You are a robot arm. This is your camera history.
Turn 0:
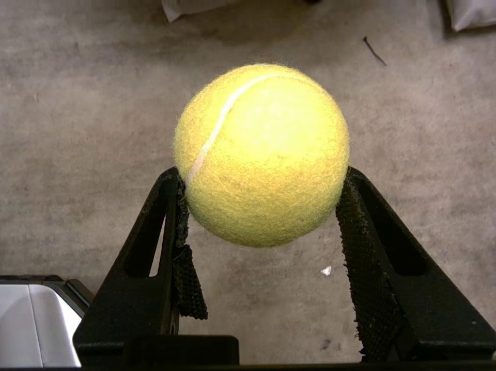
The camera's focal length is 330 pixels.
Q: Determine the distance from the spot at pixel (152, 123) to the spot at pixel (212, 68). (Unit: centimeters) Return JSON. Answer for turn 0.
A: {"result_cm": 17.2}
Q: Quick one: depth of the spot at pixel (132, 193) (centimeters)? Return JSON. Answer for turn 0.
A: {"result_cm": 63.4}
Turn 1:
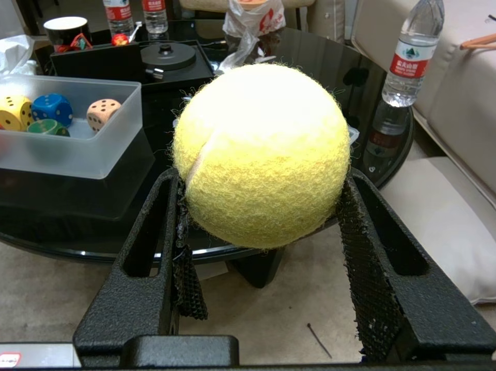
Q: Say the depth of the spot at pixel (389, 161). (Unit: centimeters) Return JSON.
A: {"result_cm": 53.9}
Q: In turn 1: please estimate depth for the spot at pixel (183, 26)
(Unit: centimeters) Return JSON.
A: {"result_cm": 98.7}
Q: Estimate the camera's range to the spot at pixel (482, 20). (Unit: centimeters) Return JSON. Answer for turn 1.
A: {"result_cm": 103.9}
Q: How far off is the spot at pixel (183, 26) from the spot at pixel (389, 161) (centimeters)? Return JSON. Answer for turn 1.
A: {"result_cm": 75.1}
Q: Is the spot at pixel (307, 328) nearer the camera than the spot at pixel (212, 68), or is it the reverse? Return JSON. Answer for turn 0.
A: {"result": "spot at pixel (307, 328)"}
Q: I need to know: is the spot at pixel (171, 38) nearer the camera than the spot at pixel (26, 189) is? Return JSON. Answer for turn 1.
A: {"result": false}
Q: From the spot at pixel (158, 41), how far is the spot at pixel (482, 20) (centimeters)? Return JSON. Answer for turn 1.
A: {"result_cm": 95.9}
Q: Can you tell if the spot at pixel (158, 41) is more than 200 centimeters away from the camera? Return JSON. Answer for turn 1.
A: {"result": false}
